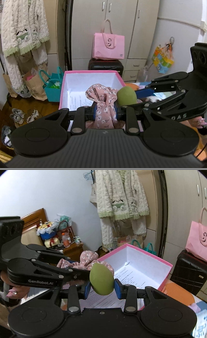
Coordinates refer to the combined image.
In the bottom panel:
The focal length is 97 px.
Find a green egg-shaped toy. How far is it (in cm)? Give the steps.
Pixel: (101, 279)
Opposite edges: (89, 279), (114, 279)
Apparent size = 114 − 89 = 25 px
Real size ≈ 3.5 cm
Distance = focal length × real size / apparent size = 97 × 3.5 / 25 = 13.6 cm
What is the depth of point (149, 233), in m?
1.084
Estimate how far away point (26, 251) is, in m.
0.131
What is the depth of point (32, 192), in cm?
75.5
